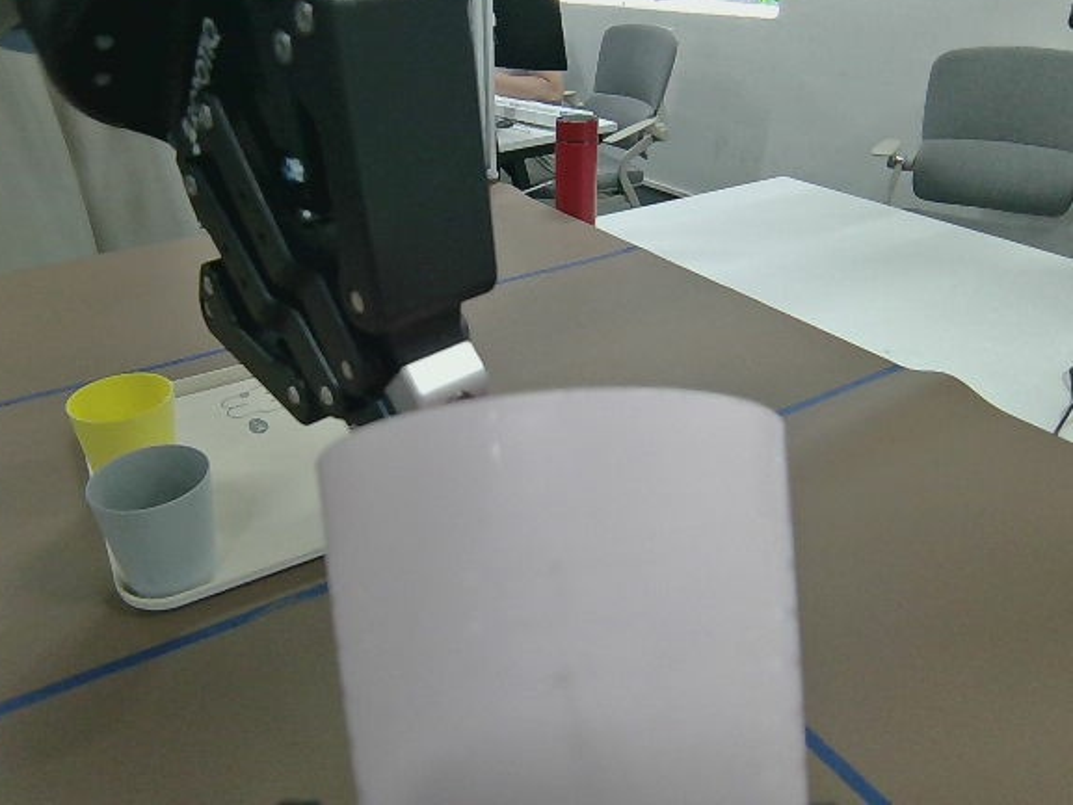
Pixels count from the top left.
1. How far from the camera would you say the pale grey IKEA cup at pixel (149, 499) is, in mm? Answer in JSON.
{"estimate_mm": 596}
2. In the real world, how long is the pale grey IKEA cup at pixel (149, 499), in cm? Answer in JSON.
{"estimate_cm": 9.9}
